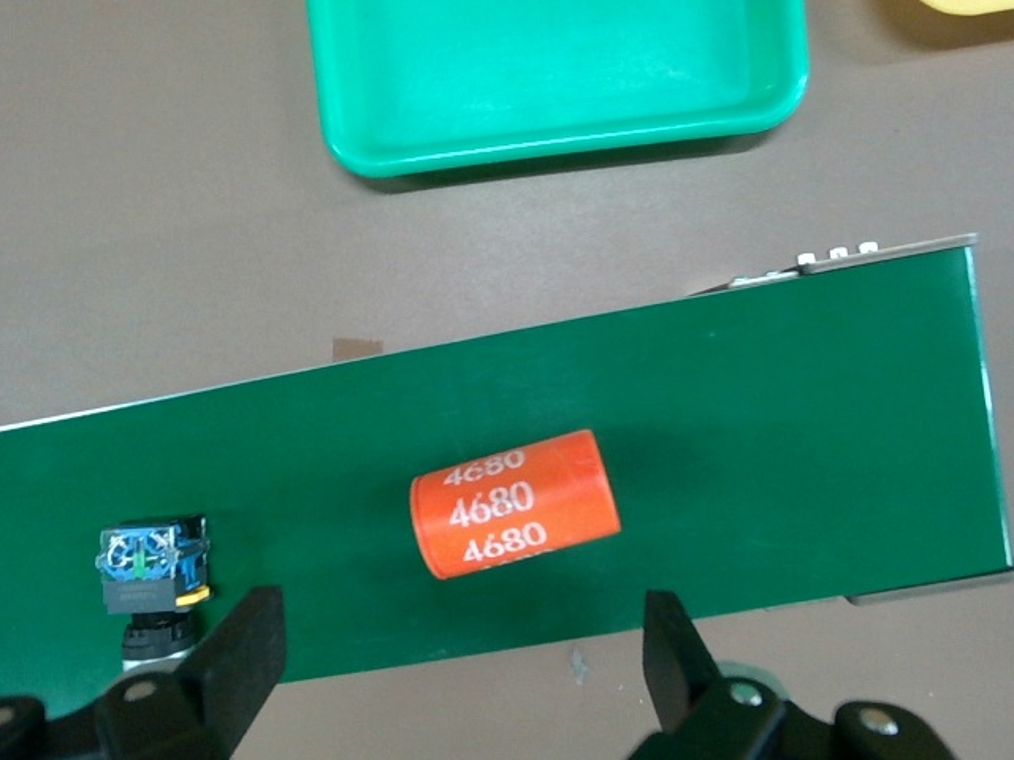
Input: How broad is the orange cylinder? A rough figure will do.
Output: 4cm wide.
Input: Can u tell how long the orange cylinder is
A rough figure will do.
Output: Roughly 7cm at its longest.
Input: Work out how far the orange cylinder is from the camera's viewpoint. A rough figure will do.
Output: Close to 20cm.
